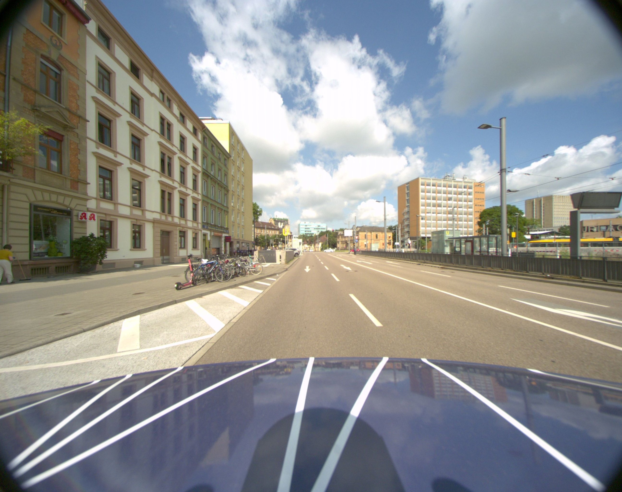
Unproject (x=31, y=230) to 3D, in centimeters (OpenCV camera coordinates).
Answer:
(-1347, -89, 1047)

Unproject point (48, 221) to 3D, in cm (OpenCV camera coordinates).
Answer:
(-1539, -160, 1274)

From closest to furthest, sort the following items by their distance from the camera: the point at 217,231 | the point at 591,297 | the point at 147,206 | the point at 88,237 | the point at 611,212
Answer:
the point at 591,297 < the point at 611,212 < the point at 88,237 < the point at 147,206 < the point at 217,231

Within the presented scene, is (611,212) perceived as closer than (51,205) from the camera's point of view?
Yes

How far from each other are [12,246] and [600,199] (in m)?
25.3

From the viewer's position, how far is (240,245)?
4227 centimetres

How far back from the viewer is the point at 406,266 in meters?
18.4

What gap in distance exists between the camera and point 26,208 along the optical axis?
10.2 m

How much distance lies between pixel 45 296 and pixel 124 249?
9.77 meters

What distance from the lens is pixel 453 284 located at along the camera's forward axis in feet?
30.1

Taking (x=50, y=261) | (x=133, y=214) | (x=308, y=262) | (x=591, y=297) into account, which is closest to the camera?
(x=591, y=297)

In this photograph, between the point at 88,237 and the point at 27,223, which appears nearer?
the point at 27,223

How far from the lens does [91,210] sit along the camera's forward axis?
43.6 ft

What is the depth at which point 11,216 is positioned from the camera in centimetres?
975

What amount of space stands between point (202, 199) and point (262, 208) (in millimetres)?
43608

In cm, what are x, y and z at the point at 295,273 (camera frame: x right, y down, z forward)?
(-117, 172, 1532)

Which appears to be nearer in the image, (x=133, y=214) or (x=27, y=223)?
(x=27, y=223)

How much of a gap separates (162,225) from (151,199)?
2393 mm

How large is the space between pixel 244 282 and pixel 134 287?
4604mm

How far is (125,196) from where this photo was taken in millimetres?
15980

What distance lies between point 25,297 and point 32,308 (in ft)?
8.12

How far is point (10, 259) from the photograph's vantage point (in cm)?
889

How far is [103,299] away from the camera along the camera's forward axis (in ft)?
22.7
